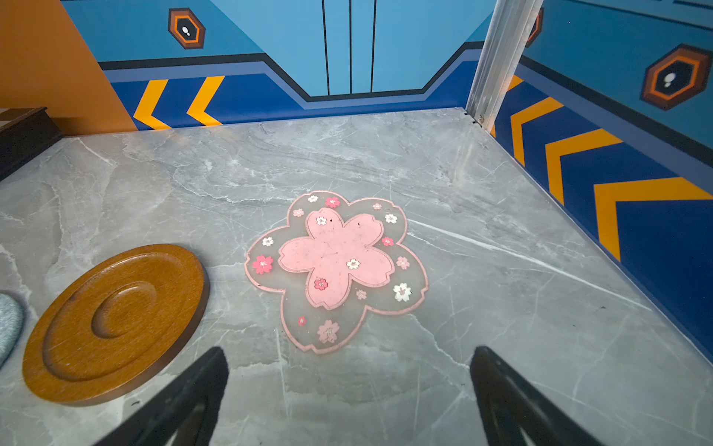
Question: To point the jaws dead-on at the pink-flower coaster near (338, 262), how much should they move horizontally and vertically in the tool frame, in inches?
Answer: 0.4 inches left and 1.7 inches down

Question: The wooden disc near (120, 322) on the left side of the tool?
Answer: yes

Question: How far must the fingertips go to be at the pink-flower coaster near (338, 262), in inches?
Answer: 4.9 inches

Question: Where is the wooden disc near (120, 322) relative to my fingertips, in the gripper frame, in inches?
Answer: 6.7 inches left, 2.4 inches down and 2.7 inches forward

